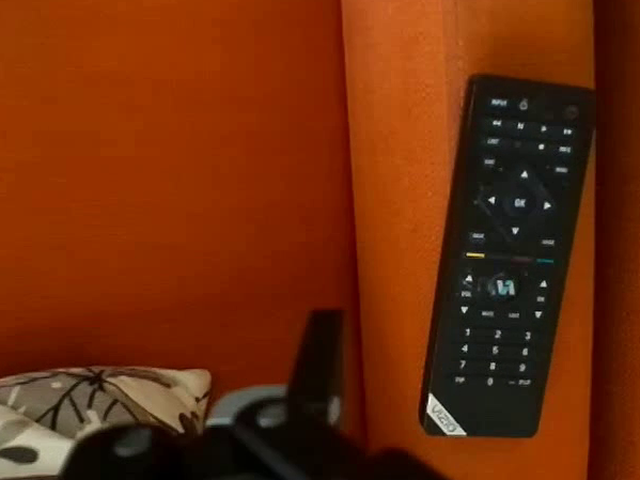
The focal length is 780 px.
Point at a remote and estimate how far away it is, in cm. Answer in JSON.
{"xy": [529, 119], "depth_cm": 32.9}
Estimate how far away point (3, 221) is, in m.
0.494
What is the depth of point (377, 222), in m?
0.475
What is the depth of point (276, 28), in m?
0.514
